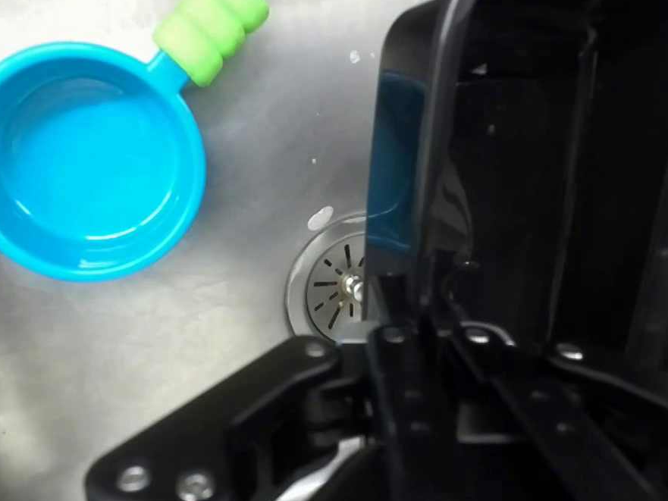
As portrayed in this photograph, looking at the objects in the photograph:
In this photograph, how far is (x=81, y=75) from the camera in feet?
0.913

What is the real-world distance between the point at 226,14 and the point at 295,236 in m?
0.147

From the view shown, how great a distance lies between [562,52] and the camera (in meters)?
0.225

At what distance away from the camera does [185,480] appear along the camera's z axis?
84mm

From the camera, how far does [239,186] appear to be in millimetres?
340

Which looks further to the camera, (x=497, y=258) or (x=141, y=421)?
(x=141, y=421)

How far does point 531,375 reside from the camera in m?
0.108

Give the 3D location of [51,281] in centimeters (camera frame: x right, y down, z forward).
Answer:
(-16.8, 1.8, 32.2)

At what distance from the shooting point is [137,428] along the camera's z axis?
0.364m

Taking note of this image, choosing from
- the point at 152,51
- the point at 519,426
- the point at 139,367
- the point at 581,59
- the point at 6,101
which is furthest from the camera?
the point at 139,367

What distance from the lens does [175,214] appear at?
0.299 m

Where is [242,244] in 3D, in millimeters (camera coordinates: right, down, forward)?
(-59, -4, 351)

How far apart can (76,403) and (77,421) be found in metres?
0.013

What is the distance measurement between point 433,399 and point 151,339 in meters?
0.288

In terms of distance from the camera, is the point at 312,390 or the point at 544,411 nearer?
the point at 544,411

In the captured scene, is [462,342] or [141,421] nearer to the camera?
[462,342]

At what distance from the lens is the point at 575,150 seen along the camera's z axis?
0.235 meters

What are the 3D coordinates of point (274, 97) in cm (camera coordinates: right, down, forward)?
(-3.6, -9.2, 33.0)

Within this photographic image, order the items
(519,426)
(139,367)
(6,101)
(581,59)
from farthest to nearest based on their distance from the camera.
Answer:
1. (139,367)
2. (6,101)
3. (581,59)
4. (519,426)

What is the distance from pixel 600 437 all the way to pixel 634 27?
175mm

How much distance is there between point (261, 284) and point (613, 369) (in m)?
0.266

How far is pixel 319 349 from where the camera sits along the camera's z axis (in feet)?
0.405

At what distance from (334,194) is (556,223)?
0.152 meters
